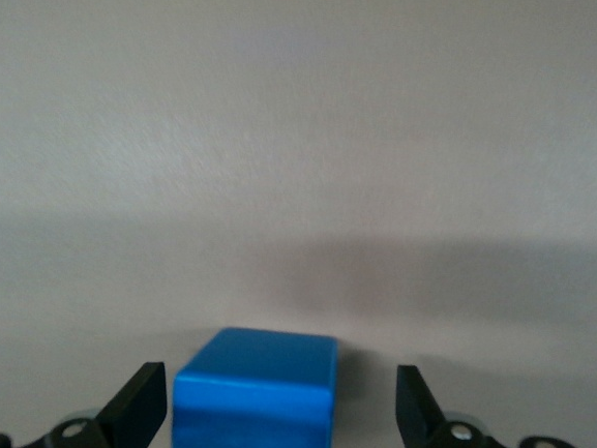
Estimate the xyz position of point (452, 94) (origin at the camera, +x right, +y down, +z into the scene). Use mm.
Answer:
(60, -50, 153)

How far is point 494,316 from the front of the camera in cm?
15.4

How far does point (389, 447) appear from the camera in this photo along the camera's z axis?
161mm

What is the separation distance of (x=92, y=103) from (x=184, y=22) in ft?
0.17

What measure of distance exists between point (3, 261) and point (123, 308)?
5.8 centimetres

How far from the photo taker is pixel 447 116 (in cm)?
15.3

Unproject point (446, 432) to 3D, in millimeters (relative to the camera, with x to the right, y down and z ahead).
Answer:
(39, 55, 102)

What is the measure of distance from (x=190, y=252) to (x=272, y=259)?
34 millimetres

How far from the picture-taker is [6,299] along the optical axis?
6.97 inches

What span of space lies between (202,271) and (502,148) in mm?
129

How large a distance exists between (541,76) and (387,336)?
117mm

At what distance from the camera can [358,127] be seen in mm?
157

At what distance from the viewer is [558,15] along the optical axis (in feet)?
0.48

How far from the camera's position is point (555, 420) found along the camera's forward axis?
153 mm

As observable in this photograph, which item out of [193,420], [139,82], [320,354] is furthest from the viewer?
[139,82]

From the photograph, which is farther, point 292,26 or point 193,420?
point 292,26

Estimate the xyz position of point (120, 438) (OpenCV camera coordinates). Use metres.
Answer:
(-0.051, 0.062, 0.115)

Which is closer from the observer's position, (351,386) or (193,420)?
(193,420)

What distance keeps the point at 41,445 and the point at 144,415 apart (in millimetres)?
32

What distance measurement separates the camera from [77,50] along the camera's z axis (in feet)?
0.55

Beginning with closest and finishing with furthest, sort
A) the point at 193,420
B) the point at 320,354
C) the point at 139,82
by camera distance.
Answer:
the point at 193,420
the point at 320,354
the point at 139,82

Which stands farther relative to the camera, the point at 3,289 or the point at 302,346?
the point at 3,289

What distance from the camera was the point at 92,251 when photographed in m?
0.17
